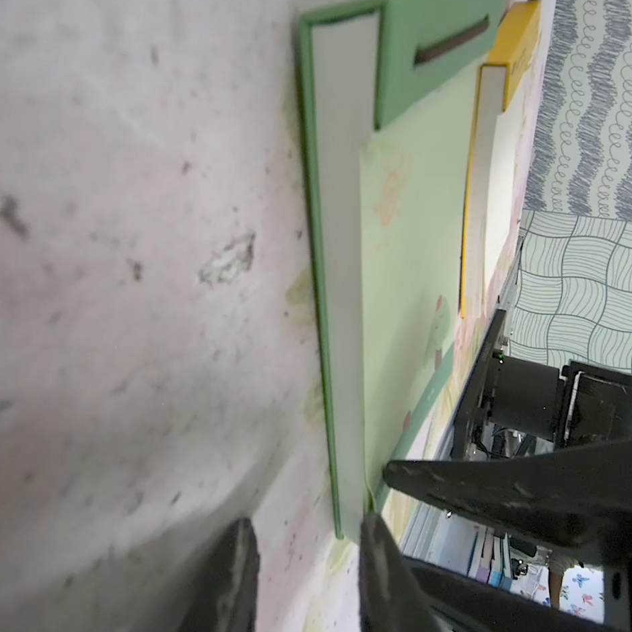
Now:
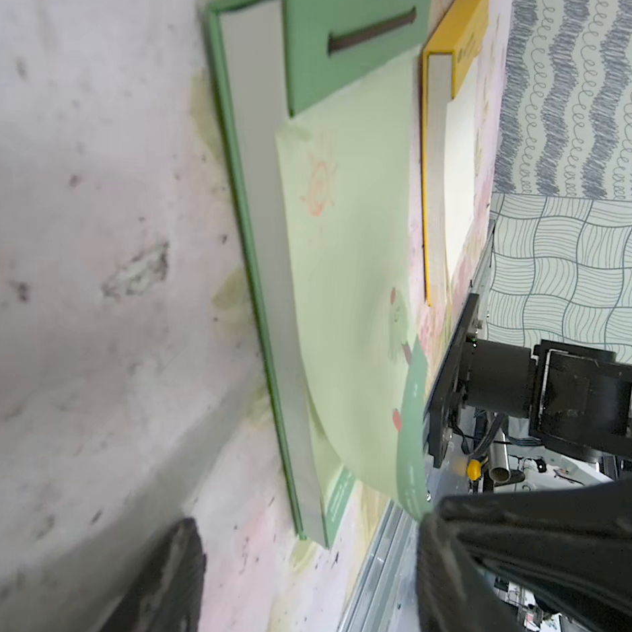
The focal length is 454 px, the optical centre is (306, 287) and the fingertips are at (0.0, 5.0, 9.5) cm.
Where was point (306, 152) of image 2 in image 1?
[382, 163]
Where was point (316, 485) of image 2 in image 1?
[357, 489]
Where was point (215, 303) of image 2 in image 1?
[287, 297]
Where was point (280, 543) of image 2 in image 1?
[320, 543]
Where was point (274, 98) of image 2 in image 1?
[361, 111]
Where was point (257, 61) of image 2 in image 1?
[348, 75]
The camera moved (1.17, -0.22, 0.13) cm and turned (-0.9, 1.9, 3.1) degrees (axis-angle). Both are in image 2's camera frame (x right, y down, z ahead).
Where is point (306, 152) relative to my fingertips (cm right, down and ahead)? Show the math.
Same point in image 1: (382, 163)
Lens distortion: small
Corrected for the turn = (382, 163) rotated by (0.9, -1.9, -3.1) degrees = (360, 152)
Parallax in x = 360 - 306 = 54 px
Pixels from centre = 360 - 306 = 54 px
Depth = (focal length × move right - pixels from centre × move ahead) / parallax = (454 × 1.17 - 54 × 0.13) / 54 = (531.18 - 7.02) / 54 = 524.16 / 54 = 9.7 cm
Right of the camera ≈ 0.0 cm
Down from the camera ≈ -2.7 cm
Offset = (right, down, depth) - fingertips = (0.0, -2.7, 9.7) - (0.0, 5.0, 9.5) = (0.0, -7.7, 0.2) cm
Would closing now pinch that exact spot? no
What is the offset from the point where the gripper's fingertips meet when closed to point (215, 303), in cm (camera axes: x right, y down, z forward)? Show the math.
Same point in image 1: (287, 297)
Lens distortion: small
Corrected for the turn = (287, 297) rotated by (0.9, -1.9, -3.1) degrees = (272, 291)
Parallax in x = 272 - 215 = 57 px
Pixels from centre = 272 - 306 = -34 px
Depth = (focal length × move right - pixels from centre × move ahead) / parallax = (454 × 1.17 - (-34) × 0.13) / 57 = (531.18 - (-4.42)) / 57 = 535.6 / 57 = 9.4 cm
Right of the camera = (x - centre x) × depth / focal length = (215 - 306) × 9.4 / 454 = -1.9 cm
Down from the camera = (y - centre y) × depth / focal length = (303 - 287) × 9.4 / 454 = 0.3 cm
Offset = (right, down, depth) - fingertips = (-1.9, 0.3, 9.4) - (0.0, 5.0, 9.5) = (-1.9, -4.7, -0.1) cm
Would closing now pinch that exact spot? no
